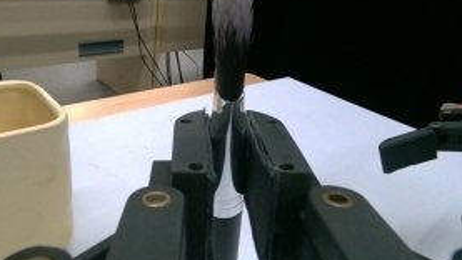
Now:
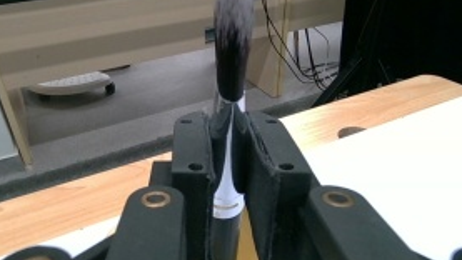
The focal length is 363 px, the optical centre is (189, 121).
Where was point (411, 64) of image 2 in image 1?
hidden
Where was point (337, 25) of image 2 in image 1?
[200, 52]
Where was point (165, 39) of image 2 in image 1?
[37, 48]
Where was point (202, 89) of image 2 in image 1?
hidden
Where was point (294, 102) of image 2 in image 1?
hidden
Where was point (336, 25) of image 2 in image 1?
[199, 52]
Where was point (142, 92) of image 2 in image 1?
hidden
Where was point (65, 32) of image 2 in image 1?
out of view
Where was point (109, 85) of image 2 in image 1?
out of view
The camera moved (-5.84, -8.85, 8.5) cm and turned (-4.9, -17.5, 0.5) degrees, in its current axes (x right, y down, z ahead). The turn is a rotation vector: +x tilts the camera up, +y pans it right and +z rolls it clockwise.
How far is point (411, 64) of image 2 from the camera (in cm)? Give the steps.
Match in image 1: hidden, so can't triangulate
Depth: about 145.2 cm
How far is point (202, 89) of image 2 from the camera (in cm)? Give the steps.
Match in image 1: hidden, so can't triangulate
Depth: about 194.1 cm
